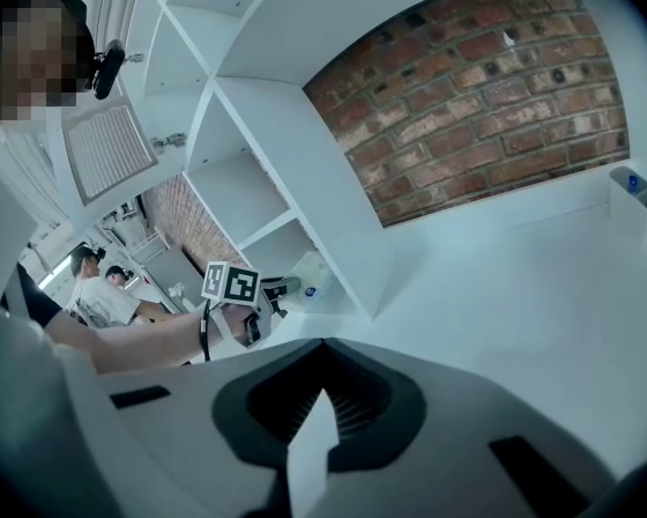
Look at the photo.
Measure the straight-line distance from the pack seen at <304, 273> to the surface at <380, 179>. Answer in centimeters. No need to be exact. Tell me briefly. The pack seen at <304, 273> and the surface at <380, 179> sit about 33 centimeters from each other.
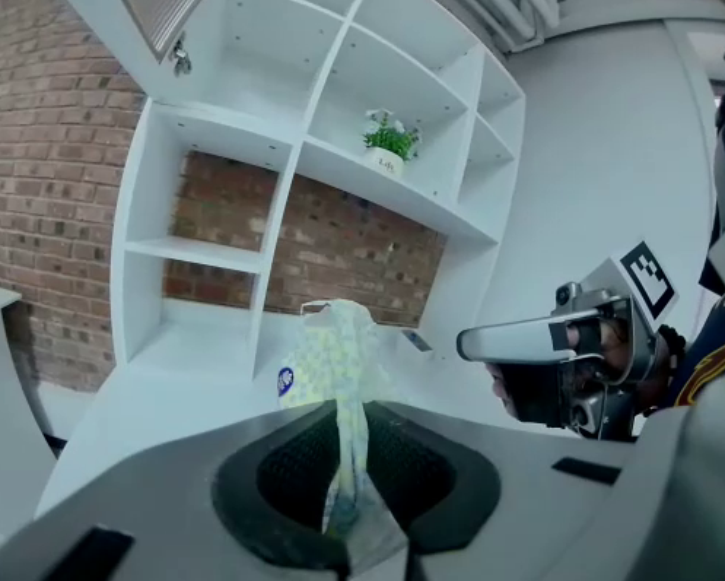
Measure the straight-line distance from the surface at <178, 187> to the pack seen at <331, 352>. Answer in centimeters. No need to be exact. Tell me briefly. The surface at <178, 187> and the pack seen at <331, 352> sit about 72 centimeters from each other.
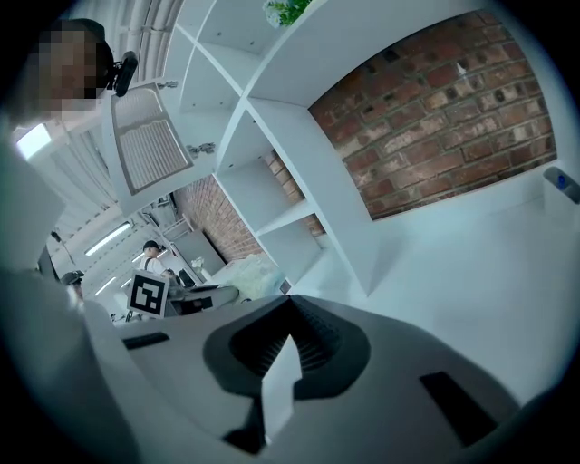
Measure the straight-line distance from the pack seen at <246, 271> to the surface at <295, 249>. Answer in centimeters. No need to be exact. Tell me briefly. The pack seen at <246, 271> and the surface at <295, 249> sit about 30 centimeters from each other.
